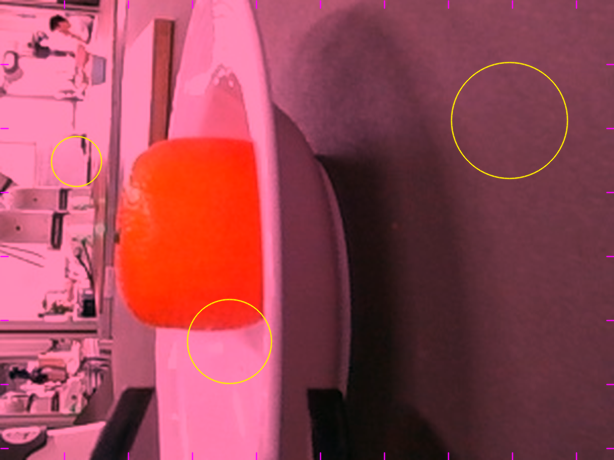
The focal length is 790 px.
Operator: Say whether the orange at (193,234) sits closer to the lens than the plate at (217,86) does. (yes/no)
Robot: Yes
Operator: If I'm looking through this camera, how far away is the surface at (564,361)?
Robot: 0.127m
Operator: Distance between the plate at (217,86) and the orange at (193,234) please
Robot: 0.071m
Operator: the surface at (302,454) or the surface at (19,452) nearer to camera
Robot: The surface at (302,454)
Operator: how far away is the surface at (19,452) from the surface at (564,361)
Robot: 0.727m
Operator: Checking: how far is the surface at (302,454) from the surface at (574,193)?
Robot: 0.078m
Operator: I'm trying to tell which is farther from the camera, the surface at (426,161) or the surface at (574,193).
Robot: The surface at (426,161)
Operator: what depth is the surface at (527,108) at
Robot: 0.137m
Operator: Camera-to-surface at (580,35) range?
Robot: 0.123m
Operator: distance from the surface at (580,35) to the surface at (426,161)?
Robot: 0.056m
